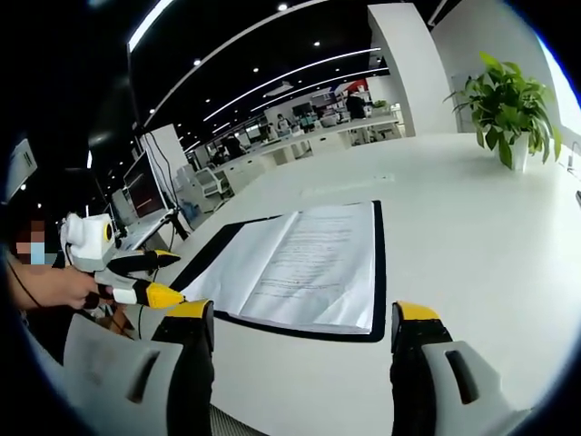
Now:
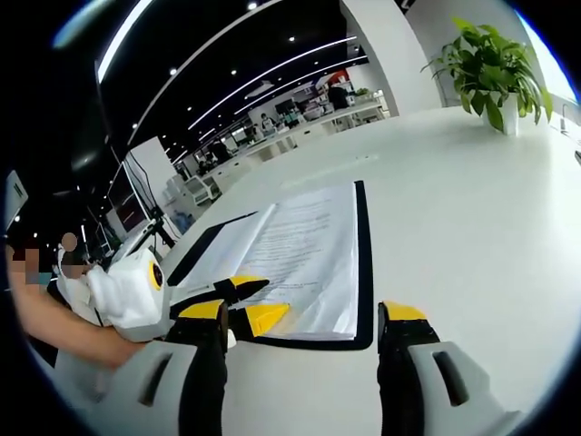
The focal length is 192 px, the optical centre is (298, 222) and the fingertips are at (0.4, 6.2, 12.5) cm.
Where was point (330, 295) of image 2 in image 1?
[353, 296]
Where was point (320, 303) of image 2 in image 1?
[343, 302]
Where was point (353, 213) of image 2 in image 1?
[371, 230]
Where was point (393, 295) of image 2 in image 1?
[407, 298]
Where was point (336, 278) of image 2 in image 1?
[357, 282]
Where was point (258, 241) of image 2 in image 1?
[284, 244]
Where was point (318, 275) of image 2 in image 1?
[340, 278]
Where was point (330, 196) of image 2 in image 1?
[350, 213]
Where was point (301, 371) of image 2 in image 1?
[324, 357]
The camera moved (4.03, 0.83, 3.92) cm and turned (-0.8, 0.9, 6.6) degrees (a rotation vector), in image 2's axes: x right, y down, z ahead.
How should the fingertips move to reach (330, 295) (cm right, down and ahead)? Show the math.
Same point in image 1: (353, 296)
Lens distortion: too large to triangulate
Estimated depth ≈ 17.4 cm
Right of the camera ≈ 3.1 cm
Down from the camera ≈ 7.1 cm
Offset = (right, down, depth) - fingertips = (3.1, 7.1, 17.4) - (0.4, 6.2, 12.5) = (2.7, 0.9, 4.9) cm
Between the fingers? no
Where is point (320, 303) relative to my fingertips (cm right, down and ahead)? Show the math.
Same point in image 1: (343, 302)
Lens distortion: too large to triangulate
Estimated depth ≈ 17.0 cm
Right of the camera ≈ 2.1 cm
Down from the camera ≈ 7.8 cm
Offset = (right, down, depth) - fingertips = (2.1, 7.8, 17.0) - (0.4, 6.2, 12.5) = (1.7, 1.6, 4.5) cm
Between the fingers? no
